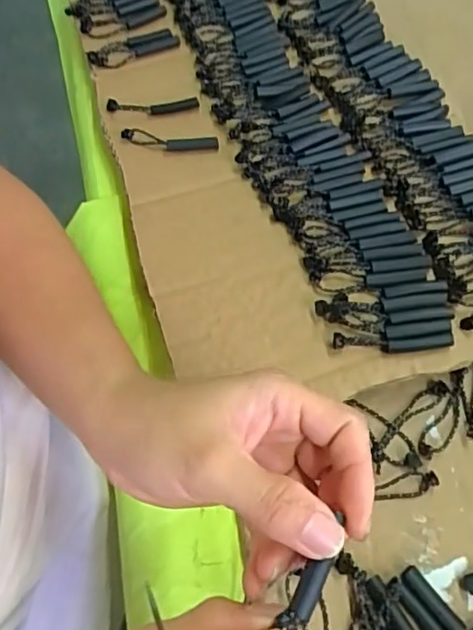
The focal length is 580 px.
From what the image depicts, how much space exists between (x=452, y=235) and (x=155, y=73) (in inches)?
10.42

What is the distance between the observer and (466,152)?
0.38m

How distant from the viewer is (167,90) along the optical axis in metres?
0.44

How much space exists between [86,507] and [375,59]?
0.38 metres

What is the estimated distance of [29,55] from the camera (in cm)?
158.7

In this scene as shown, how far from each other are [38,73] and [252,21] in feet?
4.33

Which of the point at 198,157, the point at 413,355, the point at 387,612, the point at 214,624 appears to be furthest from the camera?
the point at 198,157

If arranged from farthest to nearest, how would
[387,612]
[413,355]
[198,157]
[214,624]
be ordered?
[198,157], [413,355], [387,612], [214,624]

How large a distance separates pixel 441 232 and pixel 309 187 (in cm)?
9.2

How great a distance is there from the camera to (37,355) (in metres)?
0.28

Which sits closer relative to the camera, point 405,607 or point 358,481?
point 358,481

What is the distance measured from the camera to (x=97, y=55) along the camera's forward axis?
18.03 inches

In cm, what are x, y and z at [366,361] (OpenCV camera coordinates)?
(7.6, 2.7, 33.7)

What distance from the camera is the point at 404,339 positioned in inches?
13.15

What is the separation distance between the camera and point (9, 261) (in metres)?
0.29

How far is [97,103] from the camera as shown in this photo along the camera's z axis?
0.45m

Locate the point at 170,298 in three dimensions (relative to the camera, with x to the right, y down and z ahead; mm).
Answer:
(-41, -11, 366)

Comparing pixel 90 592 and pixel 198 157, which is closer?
pixel 90 592

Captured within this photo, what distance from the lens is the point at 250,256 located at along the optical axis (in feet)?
1.24

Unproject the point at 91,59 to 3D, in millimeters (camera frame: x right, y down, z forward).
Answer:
(-118, -209, 463)

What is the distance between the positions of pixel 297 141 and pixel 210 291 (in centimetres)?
12.7

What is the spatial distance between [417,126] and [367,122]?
0.04 m
